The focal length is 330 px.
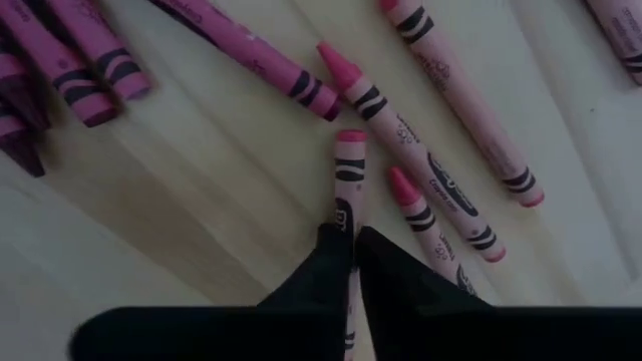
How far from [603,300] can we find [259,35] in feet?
0.495

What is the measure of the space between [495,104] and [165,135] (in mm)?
93

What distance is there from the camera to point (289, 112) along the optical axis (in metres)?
0.089

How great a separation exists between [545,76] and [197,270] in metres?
0.117

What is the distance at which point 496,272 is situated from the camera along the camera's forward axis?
11.2cm

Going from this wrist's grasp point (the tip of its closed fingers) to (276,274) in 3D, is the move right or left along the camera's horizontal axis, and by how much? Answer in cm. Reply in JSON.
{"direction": "left", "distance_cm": 2.6}

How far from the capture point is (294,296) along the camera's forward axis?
0.061 metres

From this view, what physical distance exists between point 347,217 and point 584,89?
8.0 centimetres

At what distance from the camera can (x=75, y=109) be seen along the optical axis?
3.01 inches

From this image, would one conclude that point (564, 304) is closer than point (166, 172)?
No

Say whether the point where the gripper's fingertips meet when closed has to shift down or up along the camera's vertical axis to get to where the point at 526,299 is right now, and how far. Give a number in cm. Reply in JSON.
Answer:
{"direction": "down", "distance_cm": 2.4}

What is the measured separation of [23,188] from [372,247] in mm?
94

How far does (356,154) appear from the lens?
0.089 meters

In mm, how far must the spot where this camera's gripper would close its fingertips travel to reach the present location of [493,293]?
53

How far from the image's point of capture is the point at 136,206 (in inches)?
3.58

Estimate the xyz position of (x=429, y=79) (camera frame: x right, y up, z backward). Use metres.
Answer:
(0.029, 0.028, -0.090)

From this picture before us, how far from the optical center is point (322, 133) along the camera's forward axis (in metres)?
0.092

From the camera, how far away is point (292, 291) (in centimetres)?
6.3

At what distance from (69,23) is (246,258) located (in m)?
0.071

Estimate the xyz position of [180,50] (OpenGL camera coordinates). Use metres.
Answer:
(-0.036, 0.033, -0.081)

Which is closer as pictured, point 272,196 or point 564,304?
point 272,196

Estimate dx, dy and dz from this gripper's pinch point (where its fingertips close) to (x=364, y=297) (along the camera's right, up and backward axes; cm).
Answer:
(0.1, -1.4, 1.6)

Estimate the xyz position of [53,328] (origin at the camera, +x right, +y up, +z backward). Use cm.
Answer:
(-8.2, -4.5, -9.8)

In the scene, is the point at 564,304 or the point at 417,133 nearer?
the point at 417,133

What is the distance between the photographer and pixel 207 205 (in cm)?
9.3
